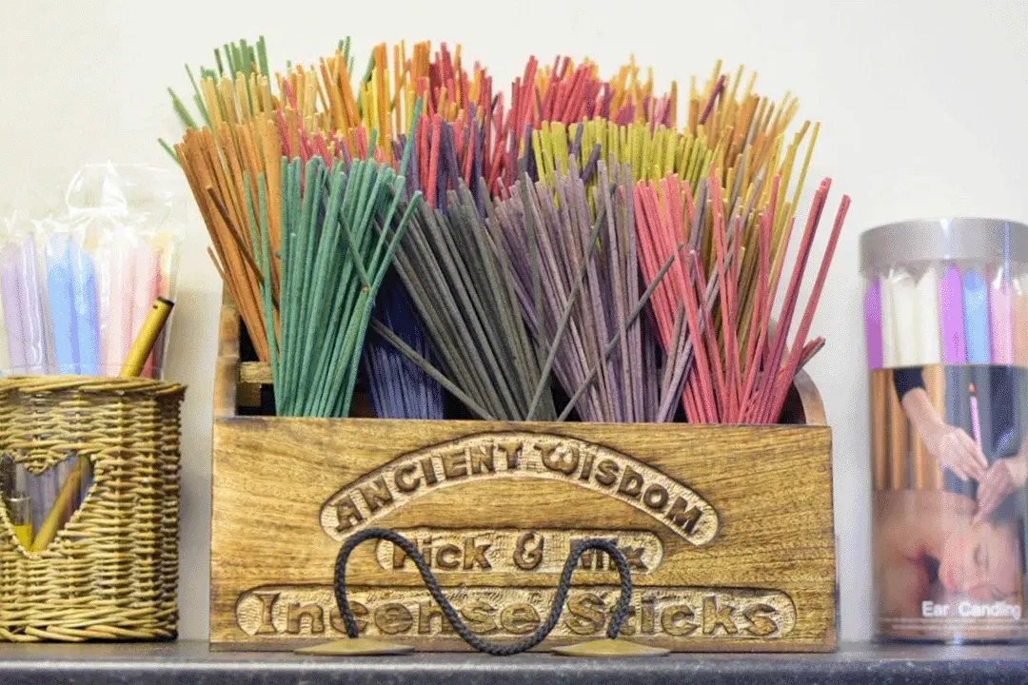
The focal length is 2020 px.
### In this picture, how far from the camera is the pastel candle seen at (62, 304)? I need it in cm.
Approx. 109.0 cm

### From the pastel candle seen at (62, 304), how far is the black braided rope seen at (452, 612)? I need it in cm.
Approx. 29.4 cm

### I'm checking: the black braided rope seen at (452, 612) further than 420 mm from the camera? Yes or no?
Yes

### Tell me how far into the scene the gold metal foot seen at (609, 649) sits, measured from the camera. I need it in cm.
Approx. 94.6 cm

